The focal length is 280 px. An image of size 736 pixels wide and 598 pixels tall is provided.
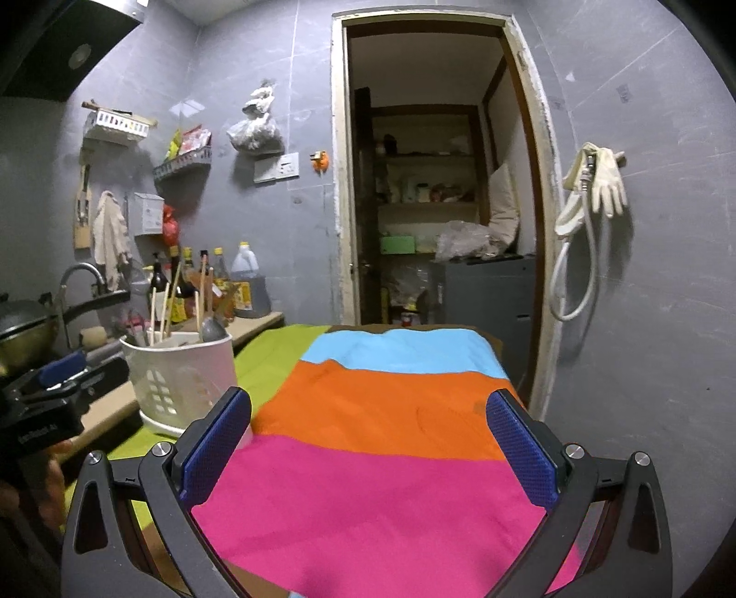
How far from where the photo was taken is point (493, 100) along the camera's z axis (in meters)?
1.396

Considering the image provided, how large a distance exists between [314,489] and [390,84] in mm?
2440

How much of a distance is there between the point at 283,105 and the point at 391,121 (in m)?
1.445

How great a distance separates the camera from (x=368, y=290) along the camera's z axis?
1637 millimetres

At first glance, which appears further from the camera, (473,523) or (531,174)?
(531,174)

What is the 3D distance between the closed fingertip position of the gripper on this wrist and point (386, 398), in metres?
0.268

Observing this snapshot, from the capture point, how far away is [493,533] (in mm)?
147

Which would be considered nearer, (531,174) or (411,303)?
(531,174)

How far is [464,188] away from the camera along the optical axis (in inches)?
76.37

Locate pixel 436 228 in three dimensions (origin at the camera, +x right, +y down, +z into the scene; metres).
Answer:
(0.545, -0.602, 2.069)

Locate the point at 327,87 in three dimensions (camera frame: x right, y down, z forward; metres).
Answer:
(-0.132, -0.775, 0.771)

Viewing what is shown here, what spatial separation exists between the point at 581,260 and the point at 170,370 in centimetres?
106.0

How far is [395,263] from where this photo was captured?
2.102 metres

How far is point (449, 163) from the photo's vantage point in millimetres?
1922

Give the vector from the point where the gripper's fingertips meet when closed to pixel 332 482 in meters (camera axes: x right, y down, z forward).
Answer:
(-0.032, 0.128, 0.099)

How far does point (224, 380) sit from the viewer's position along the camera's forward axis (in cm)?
26.9

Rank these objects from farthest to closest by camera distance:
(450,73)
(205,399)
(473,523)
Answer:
(450,73)
(205,399)
(473,523)

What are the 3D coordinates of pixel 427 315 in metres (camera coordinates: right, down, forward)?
(0.392, 0.053, 1.754)

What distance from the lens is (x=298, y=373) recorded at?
44.8 centimetres

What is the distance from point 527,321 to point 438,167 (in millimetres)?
1386

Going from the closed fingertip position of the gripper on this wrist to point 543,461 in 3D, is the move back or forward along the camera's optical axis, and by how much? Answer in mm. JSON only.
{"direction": "back", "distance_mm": 70}

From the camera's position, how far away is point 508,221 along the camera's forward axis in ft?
4.814

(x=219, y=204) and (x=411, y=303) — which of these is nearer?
(x=219, y=204)

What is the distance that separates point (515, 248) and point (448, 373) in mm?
1395

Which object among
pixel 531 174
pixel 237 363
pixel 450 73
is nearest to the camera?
pixel 237 363

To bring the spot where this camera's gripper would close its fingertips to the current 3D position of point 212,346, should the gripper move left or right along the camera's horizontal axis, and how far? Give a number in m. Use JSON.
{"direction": "left", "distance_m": 0.156}

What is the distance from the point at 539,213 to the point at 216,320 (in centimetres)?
102.2
